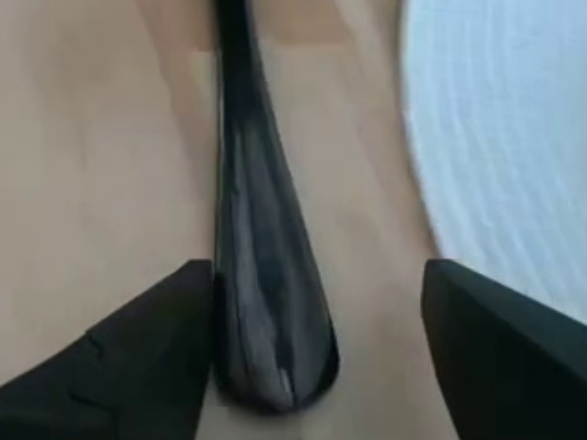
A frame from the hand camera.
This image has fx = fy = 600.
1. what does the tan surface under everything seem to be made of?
Looks like wood.
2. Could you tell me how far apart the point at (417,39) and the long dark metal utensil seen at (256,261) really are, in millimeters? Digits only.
79
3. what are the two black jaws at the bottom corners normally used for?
They're used for gripping and picking up objects.
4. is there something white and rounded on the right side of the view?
Yes, there is.
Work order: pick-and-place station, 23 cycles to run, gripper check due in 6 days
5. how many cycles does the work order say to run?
23 cycles
